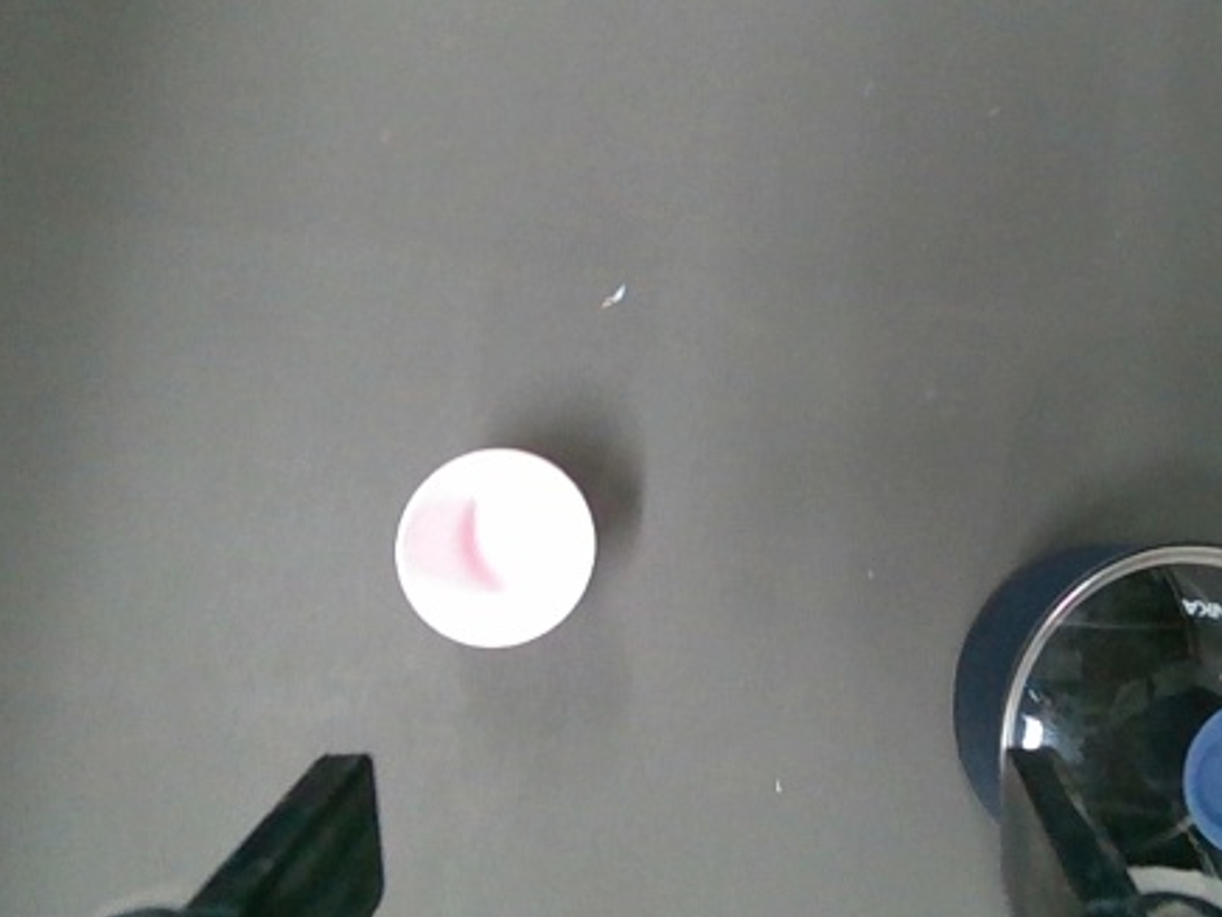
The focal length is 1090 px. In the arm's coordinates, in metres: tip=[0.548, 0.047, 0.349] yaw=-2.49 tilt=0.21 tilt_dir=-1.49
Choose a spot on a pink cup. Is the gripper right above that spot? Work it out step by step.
Pink cup: at (494, 548)
Going straight down, the gripper lands at: (658, 614)
Gap right in the picture ≈ -0.070 m
Gap up in the picture ≈ 0.034 m
Picture right, in the arm's axes = (cos(yaw), sin(yaw)) = (cos(-2.49), sin(-2.49)) = (-0.795, -0.606)
Picture up, in the arm's axes = (-sin(yaw), cos(yaw)) = (0.606, -0.795)
Move = gap right * picture right + gap up * picture up = -0.070 * (-0.795, -0.606) + 0.034 * (0.606, -0.795) = (0.076, 0.015) m
Target = tip + move = (0.548, 0.047) + (0.076, 0.015) = (0.624, 0.062) m
Distance to move = sqrt(0.076^2 + 0.015^2) = 0.077 m
Lined up (within 0.02 m)? 0.077 >= 0.02, so no
